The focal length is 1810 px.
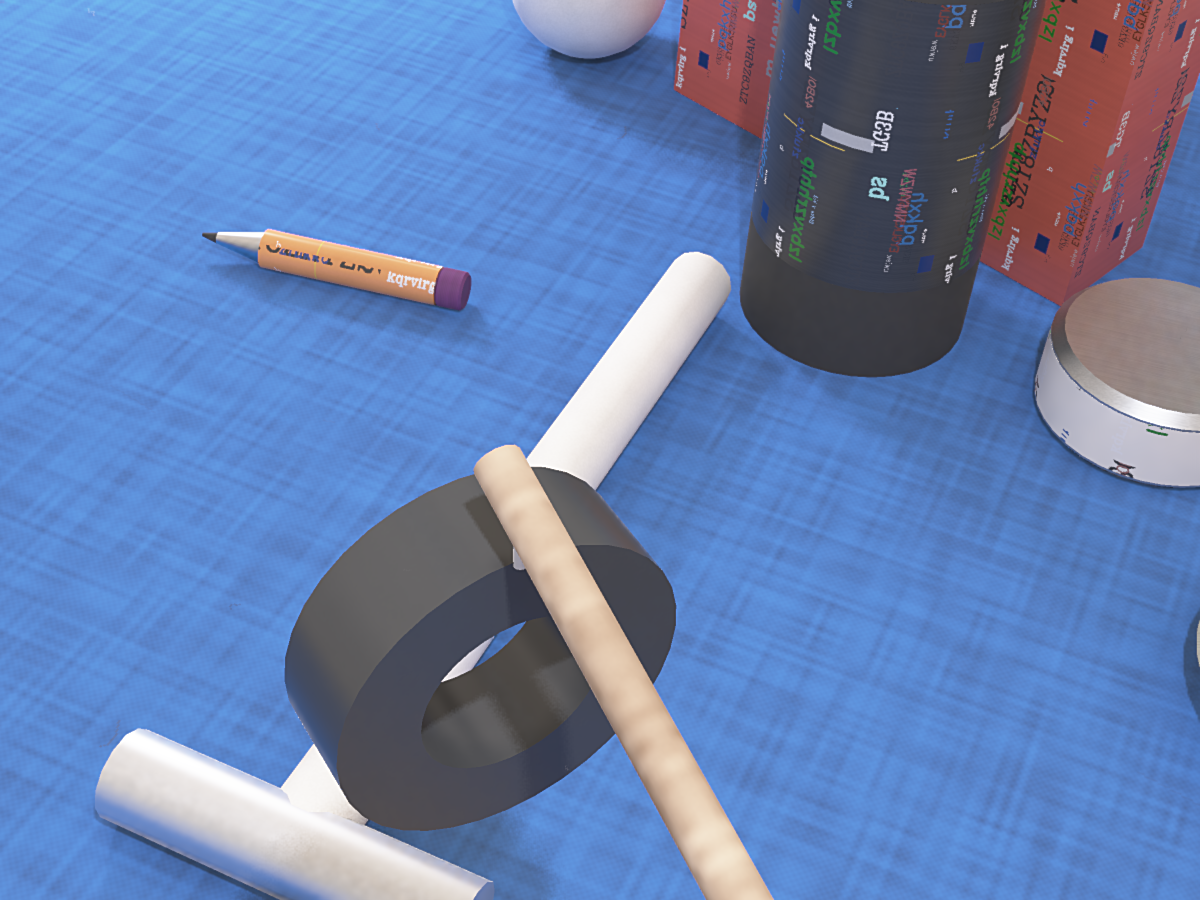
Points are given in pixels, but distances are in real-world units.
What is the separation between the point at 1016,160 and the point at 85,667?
0.393m

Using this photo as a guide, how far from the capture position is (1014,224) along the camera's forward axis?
71.5cm

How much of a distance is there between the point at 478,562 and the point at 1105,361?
429 mm

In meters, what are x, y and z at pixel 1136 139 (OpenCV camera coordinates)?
(0.202, -0.117, 0.683)

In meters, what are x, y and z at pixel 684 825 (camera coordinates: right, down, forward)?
(0.011, 0.047, 0.229)

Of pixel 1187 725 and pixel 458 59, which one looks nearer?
pixel 1187 725

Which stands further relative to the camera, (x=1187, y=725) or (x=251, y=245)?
(x=251, y=245)

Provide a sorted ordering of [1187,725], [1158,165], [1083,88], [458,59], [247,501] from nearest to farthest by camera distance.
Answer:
[1187,725] < [247,501] < [1083,88] < [1158,165] < [458,59]

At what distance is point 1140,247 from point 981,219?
0.132 meters

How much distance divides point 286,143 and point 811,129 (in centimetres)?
25.3

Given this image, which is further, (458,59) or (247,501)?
(458,59)

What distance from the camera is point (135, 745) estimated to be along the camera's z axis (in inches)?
19.68

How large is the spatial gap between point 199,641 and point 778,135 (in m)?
0.265

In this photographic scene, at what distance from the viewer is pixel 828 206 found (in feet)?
2.080

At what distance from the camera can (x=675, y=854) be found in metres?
0.517

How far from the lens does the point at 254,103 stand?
2.590 feet

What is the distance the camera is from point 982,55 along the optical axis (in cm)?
59.0

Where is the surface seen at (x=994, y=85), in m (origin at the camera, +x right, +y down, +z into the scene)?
(0.131, -0.121, 0.602)

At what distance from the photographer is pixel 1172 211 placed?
2.537ft

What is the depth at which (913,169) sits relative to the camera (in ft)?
2.020

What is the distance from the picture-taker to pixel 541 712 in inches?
11.66

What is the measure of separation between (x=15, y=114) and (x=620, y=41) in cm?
26.3

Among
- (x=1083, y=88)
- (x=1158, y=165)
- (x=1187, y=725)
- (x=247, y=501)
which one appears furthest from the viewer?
(x=1158, y=165)
